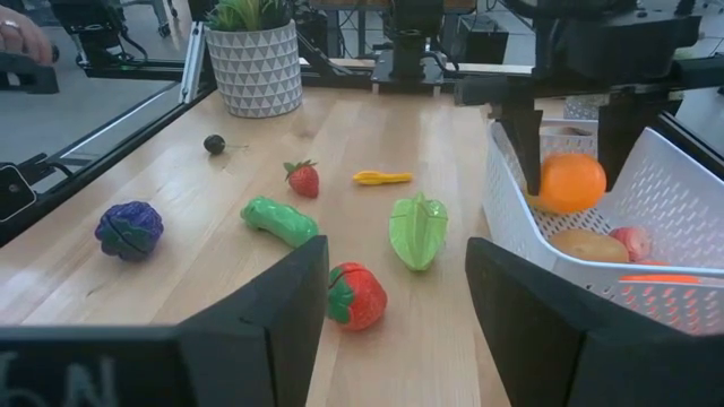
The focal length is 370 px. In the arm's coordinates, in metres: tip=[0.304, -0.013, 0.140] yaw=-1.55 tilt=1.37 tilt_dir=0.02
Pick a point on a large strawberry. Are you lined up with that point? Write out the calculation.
Large strawberry: at (355, 292)
Spot straight below the gripper: below the image
Gap right in the image: about -0.012 m
Gap up in the image: about 0.094 m
Image right, in the arm's axes = (cos(yaw), sin(yaw)) = (cos(-1.55), sin(-1.55)) = (0.021, -1.000)
Image up, in the arm's axes = (-sin(yaw), cos(yaw)) = (1.000, 0.021)
Move = gap right * image right + gap up * image up = -0.012 * (0.021, -1.000) + 0.094 * (1.000, 0.021) = (0.094, 0.014) m
Goal = tip + move = (0.304, -0.013) + (0.094, 0.014) = (0.398, 0.001) m
Distance to move = sqrt(0.094^2 + 0.014^2) = 0.095 m
Lined up (within 0.02 m)? 0.095 >= 0.02, so no
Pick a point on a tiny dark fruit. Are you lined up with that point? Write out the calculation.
Tiny dark fruit: at (215, 143)
Spot straight below the gripper: below the image
Gap right in the image: about -0.195 m
Gap up in the image: about 0.351 m
Image right, in the arm's axes = (cos(yaw), sin(yaw)) = (cos(-1.55), sin(-1.55)) = (0.021, -1.000)
Image up, in the arm's axes = (-sin(yaw), cos(yaw)) = (1.000, 0.021)
Move = gap right * image right + gap up * image up = -0.195 * (0.021, -1.000) + 0.351 * (1.000, 0.021) = (0.347, 0.202) m
Goal = tip + move = (0.304, -0.013) + (0.347, 0.202) = (0.651, 0.189) m
Distance to move = sqrt(0.347^2 + 0.202^2) = 0.402 m
Lined up (within 0.02 m)? 0.402 >= 0.02, so no
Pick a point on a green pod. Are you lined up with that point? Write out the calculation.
Green pod: at (267, 215)
Spot straight below the gripper: below the image
Gap right in the image: about -0.094 m
Gap up in the image: about 0.195 m
Image right, in the arm's axes = (cos(yaw), sin(yaw)) = (cos(-1.55), sin(-1.55)) = (0.021, -1.000)
Image up, in the arm's axes = (-sin(yaw), cos(yaw)) = (1.000, 0.021)
Move = gap right * image right + gap up * image up = -0.094 * (0.021, -1.000) + 0.195 * (1.000, 0.021) = (0.193, 0.098) m
Goal = tip + move = (0.304, -0.013) + (0.193, 0.098) = (0.497, 0.085) m
Distance to move = sqrt(0.193^2 + 0.098^2) = 0.216 m
Lined up (within 0.02 m)? 0.216 >= 0.02, so no
